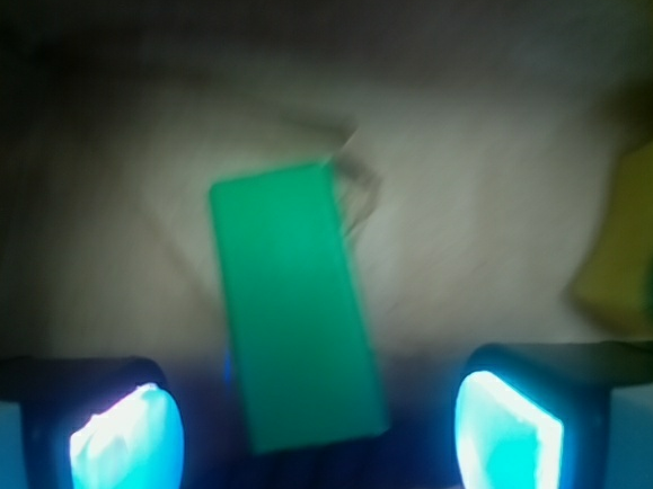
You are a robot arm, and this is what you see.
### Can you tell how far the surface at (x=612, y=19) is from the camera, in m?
0.084

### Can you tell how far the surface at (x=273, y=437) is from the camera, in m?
0.075

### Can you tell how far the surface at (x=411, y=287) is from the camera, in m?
0.102

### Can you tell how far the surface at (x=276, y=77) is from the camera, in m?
0.099

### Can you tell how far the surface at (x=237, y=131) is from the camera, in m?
0.100

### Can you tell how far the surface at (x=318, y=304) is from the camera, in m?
0.080

